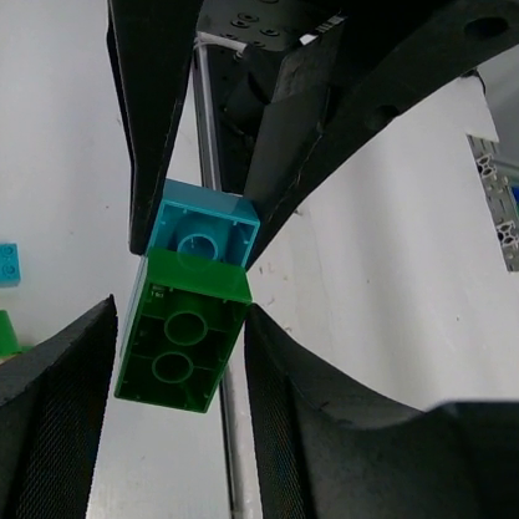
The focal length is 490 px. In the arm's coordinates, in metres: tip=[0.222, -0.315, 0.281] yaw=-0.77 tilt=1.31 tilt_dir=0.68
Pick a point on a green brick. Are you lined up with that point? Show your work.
Green brick: pixel (191, 300)
Going straight down, the gripper lands at: (176, 312)
Error right in the picture ≈ 0.002 m
Error up in the picture ≈ 0.002 m
Picture right, in the arm's axes = (cos(yaw), sin(yaw)) = (cos(-0.77), sin(-0.77)) = (0.718, -0.696)
Picture up, in the arm's axes = (-sin(yaw), cos(yaw)) = (0.696, 0.718)
Move = error right × picture right + error up × picture up = 0.002 × (0.718, -0.696) + 0.002 × (0.696, 0.718) = (0.003, 0.000) m
New position = tip + move = (0.222, -0.315) + (0.003, 0.000) = (0.225, -0.315) m
Distance to move = √(0.003² + 0.000²) = 0.003 m
Lined up (within 0.02 m)? 0.003 < 0.02, so yes
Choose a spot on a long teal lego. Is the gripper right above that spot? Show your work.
Long teal lego: pixel (204, 223)
Going straight down, the gripper lands at: (176, 312)
Error right in the picture ≈ 0.005 m
Error up in the picture ≈ 0.027 m
Picture right, in the arm's axes = (cos(yaw), sin(yaw)) = (cos(-0.77), sin(-0.77)) = (0.718, -0.696)
Picture up, in the arm's axes = (-sin(yaw), cos(yaw)) = (0.696, 0.718)
Move = error right × picture right + error up × picture up = 0.005 × (0.718, -0.696) + 0.027 × (0.696, 0.718) = (0.022, 0.016) m
New position = tip + move = (0.222, -0.315) + (0.022, 0.016) = (0.244, -0.299) m
Distance to move = √(0.022² + 0.016²) = 0.027 m
Lined up (within 0.02 m)? 0.027 ≥ 0.02, so no
